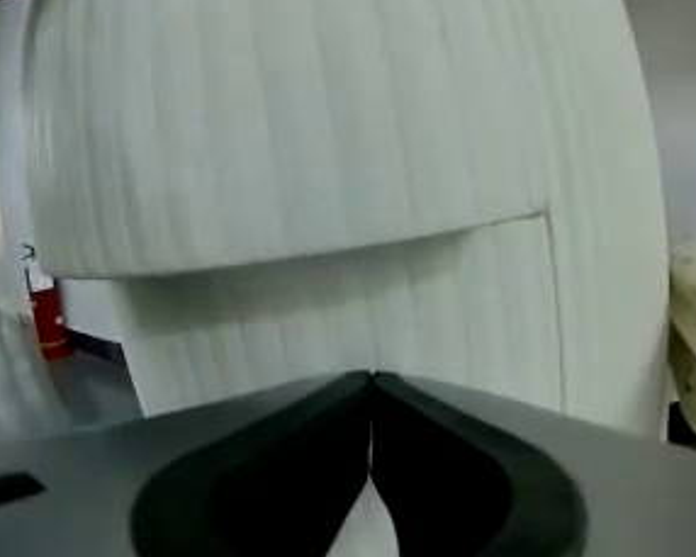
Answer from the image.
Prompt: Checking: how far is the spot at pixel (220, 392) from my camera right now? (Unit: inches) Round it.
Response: Around 5 inches.

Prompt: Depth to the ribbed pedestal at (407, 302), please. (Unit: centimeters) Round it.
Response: Roughly 10 centimeters.

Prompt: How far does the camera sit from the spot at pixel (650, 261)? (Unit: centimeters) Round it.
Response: Somewhere near 16 centimeters.

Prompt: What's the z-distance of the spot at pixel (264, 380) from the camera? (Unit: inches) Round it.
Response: The camera is 5 inches from the spot at pixel (264, 380).

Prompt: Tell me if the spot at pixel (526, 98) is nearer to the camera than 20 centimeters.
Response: Yes

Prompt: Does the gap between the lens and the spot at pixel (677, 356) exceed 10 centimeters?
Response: Yes

